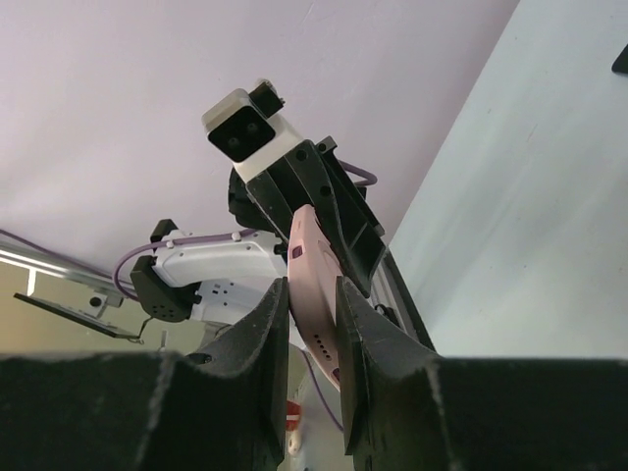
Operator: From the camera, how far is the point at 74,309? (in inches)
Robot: 35.6 in
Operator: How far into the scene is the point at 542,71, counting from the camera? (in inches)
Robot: 20.9 in
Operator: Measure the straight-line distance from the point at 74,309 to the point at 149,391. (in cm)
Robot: 105.1 cm
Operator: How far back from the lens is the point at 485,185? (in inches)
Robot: 22.5 in
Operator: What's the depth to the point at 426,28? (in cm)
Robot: 70.8 cm
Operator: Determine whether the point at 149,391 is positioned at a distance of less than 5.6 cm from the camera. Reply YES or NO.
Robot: YES
